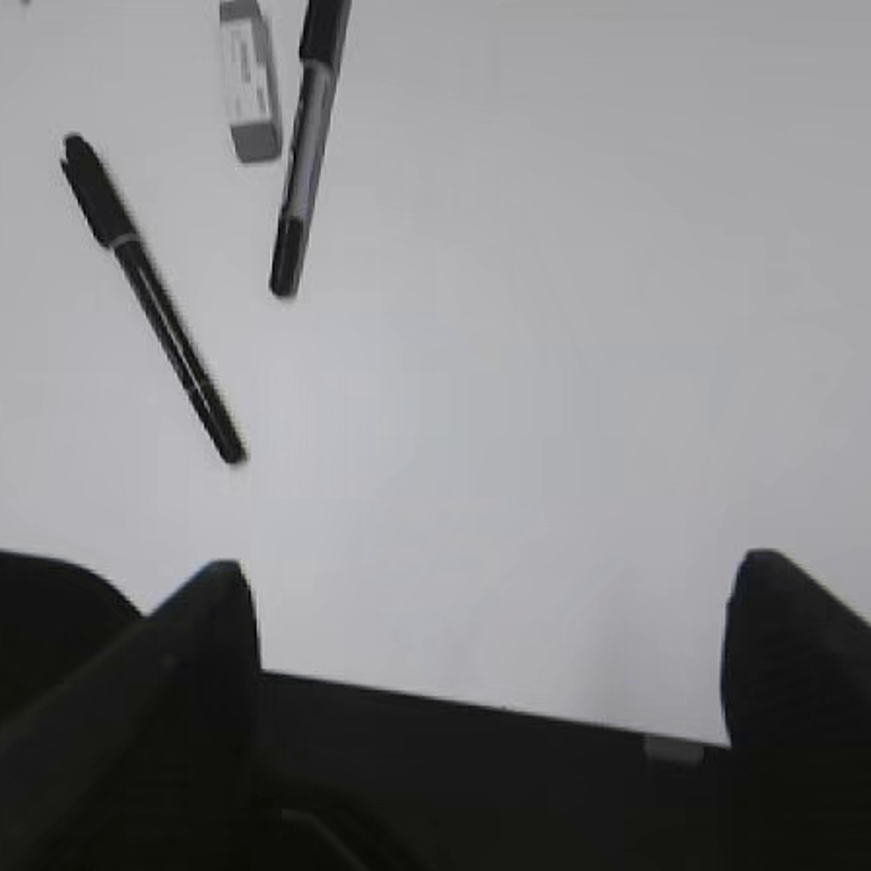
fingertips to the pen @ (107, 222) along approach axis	24.6 centimeters
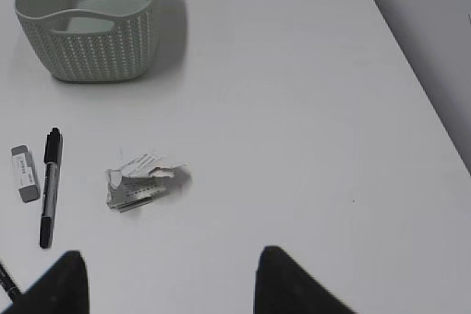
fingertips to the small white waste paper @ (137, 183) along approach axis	27.6 centimeters
